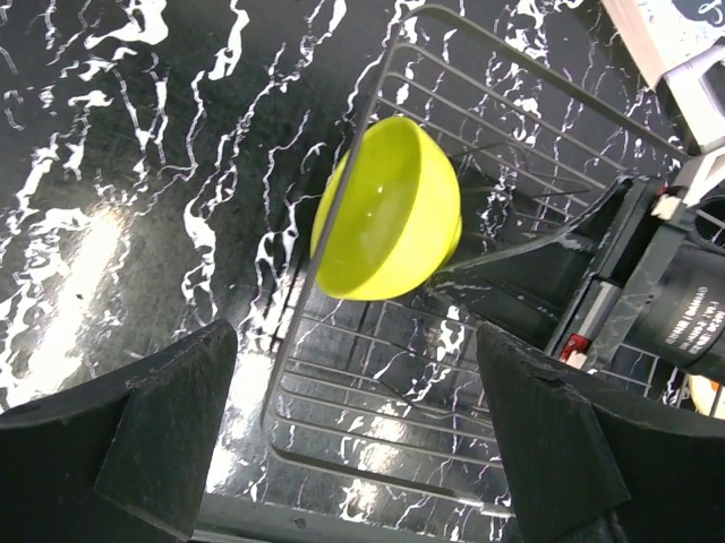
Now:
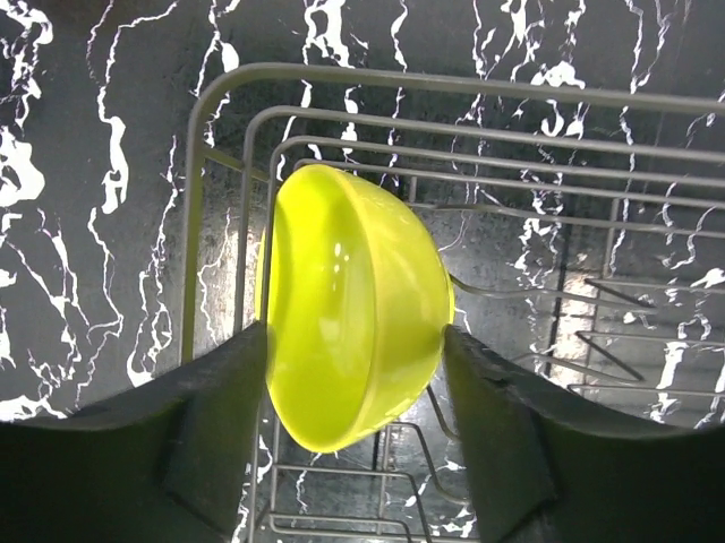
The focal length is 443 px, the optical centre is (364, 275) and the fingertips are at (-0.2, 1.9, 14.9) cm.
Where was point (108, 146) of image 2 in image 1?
[230, 29]
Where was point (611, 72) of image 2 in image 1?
[555, 115]
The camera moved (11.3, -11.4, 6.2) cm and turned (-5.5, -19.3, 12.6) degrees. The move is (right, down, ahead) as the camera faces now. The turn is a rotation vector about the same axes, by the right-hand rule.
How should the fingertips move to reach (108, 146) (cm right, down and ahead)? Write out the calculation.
Match in image 1: (230, 29)
Lens distortion: small
Without the rotation = (230, 29) rotated by (5.5, 19.3, -12.6) degrees = (325, 8)
Disparity in x = 325 − 108 = 217 px
Pixels from centre = 325 − 364 = -39 px
Depth = (focal length × move right − pixels from centre × move ahead) ÷ disparity = (443 × 11.3 − (-39) × 6.2) ÷ 217 = (5005.9 − (-241.8)) ÷ 217 = 5247.7 ÷ 217 = 24.2 cm
Right of the camera ≈ -14.2 cm
Down from the camera ≈ -7.2 cm
From the fingertips = (right, down, depth) − fingertips = (-14.2, -7.2, 24.2) − (-0.2, 1.9, 14.9) = (-14.0, -9.1, 9.3) cm
Would the fingertips close on that exact spot? no
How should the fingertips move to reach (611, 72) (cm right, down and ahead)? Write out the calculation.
Match in image 1: (555, 115)
Lens distortion: small
Without the rotation = (555, 115) rotated by (5.5, 19.3, -12.6) degrees = (725, -49)
Disparity in y = -49 − 72 = -121 px
Pixels from centre = -49 − 275 = -324 px
Depth = (focal length × move down − pixels from centre × move ahead) ÷ disparity = (443 × (-11.4) − (-324) × 6.2) ÷ (-121) = (-5050.2 − (-2008.8)) ÷ (-121) = -3041.4 ÷ (-121) = 25.1 cm
Right of the camera ≈ 14.2 cm
Down from the camera ≈ -11.7 cm
From the fingertips = (right, down, depth) − fingertips = (14.2, -11.7, 25.1) − (-0.2, 1.9, 14.9) = (14.4, -13.6, 10.2) cm
Would the fingertips close on that exact spot? no
